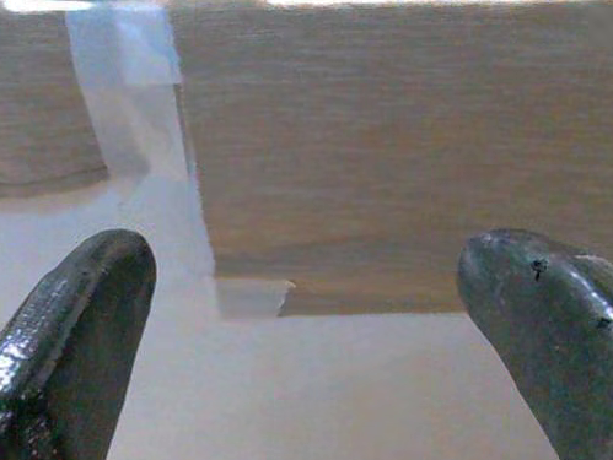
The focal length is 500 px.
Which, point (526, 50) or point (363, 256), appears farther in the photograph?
point (363, 256)

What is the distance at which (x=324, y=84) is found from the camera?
226 millimetres

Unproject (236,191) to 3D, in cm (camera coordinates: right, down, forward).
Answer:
(-3.7, -2.0, 25.7)

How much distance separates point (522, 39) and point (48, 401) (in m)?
0.229

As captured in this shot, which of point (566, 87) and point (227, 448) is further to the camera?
point (227, 448)

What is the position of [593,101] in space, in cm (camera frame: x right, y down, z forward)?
(13.2, -6.0, 23.6)

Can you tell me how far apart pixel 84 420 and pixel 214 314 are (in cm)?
24.5

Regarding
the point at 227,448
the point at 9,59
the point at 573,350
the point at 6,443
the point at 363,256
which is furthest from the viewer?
the point at 227,448

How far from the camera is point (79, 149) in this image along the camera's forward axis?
244 millimetres

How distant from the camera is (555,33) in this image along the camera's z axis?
22.0cm

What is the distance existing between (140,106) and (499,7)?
0.167 metres

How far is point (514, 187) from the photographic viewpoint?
258 millimetres

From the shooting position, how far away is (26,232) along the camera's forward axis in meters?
0.271

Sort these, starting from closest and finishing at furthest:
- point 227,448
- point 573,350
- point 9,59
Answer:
point 573,350, point 9,59, point 227,448

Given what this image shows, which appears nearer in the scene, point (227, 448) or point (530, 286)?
point (530, 286)

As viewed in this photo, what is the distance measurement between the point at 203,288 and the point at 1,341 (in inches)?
9.33

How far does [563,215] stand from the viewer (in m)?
0.269

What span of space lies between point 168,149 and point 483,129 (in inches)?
6.05

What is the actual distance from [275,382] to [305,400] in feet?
0.094

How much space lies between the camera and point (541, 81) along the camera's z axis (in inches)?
9.05

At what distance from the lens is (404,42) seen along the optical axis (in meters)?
0.218

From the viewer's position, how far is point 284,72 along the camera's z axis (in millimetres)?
223

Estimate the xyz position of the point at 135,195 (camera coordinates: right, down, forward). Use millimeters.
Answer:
(-92, -18, 262)
